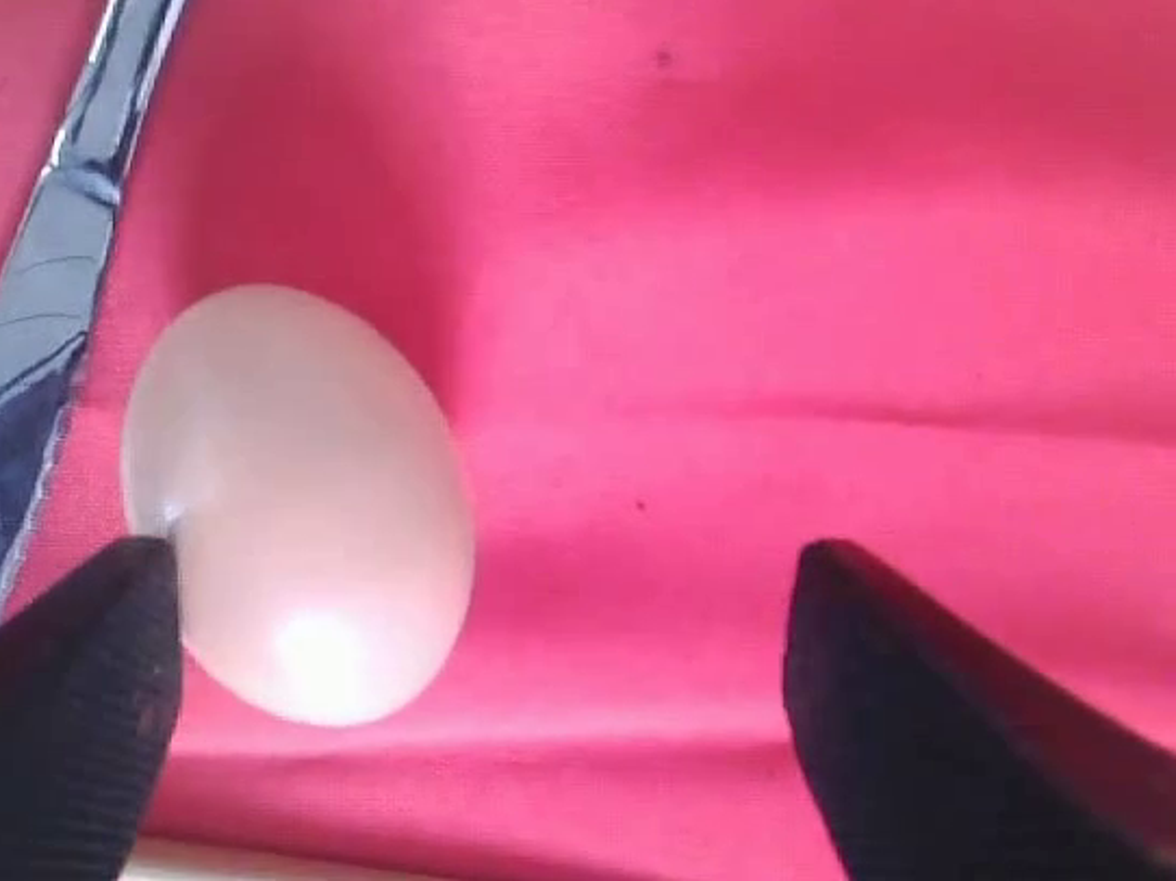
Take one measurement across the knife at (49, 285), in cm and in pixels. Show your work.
Physical size ≈ 1.4 cm
Endpoints: (1, 267), (97, 303)
Size in the image = sqrt((97 - 1)^2 + (303 - 267)^2) = 103 px
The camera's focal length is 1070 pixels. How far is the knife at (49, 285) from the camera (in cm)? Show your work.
Distance from the camera = focal length * physical size / size in the image = 1070 * 1.4 / 103 = 14.5 cm
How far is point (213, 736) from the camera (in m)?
0.166
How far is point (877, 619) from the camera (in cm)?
9.7
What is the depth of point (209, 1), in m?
0.147
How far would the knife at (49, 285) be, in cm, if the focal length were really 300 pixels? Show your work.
Distance from the camera = focal length * physical size / size in the image = 300 * 1.4 / 103 = 4.1 cm
